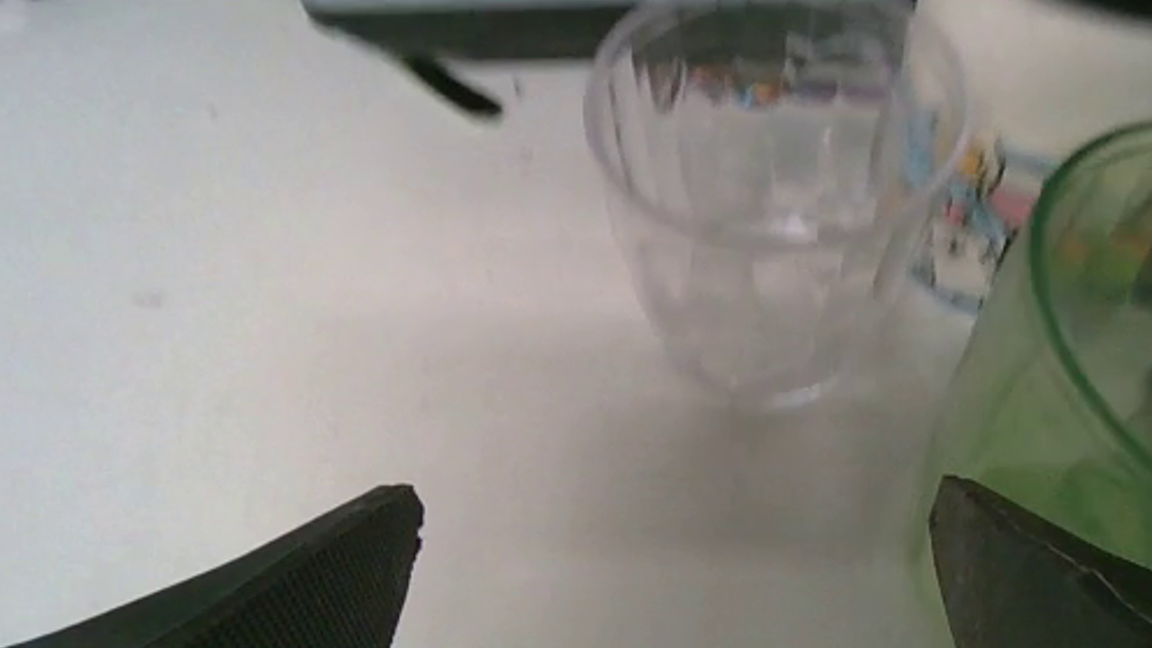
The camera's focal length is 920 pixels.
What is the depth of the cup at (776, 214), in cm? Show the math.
Actual size ≈ 9.3 cm
Endpoints: (776, 3), (776, 405)
Size in the image = 405 - 3 = 402 px
Depth = focal length * actual size / size in the image = 920 * 9.3 / 402 = 21.3 cm
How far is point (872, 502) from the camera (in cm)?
21.4
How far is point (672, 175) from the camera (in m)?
0.220
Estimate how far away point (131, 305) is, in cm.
25.2
